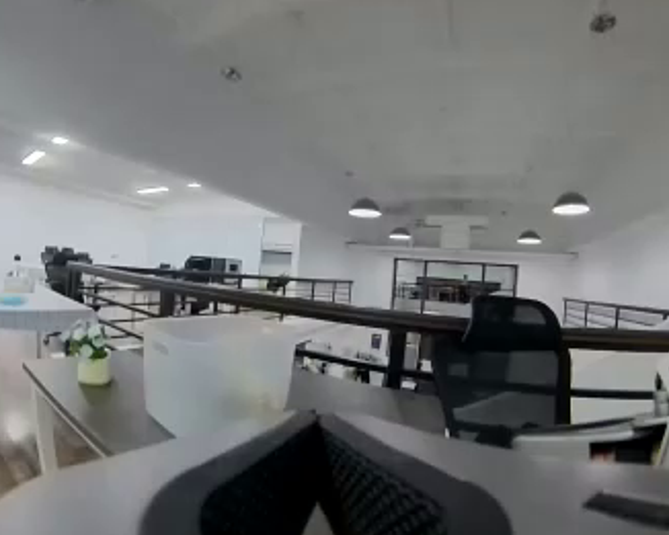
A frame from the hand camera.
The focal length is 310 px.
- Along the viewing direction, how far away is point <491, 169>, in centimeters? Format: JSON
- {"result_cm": 486.2}
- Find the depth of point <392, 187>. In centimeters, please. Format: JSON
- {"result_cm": 600.0}
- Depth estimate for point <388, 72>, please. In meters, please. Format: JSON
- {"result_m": 3.133}
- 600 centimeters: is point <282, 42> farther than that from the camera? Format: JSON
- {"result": false}
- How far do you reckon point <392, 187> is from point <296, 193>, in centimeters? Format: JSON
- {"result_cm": 208.0}
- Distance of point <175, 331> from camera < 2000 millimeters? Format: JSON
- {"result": true}
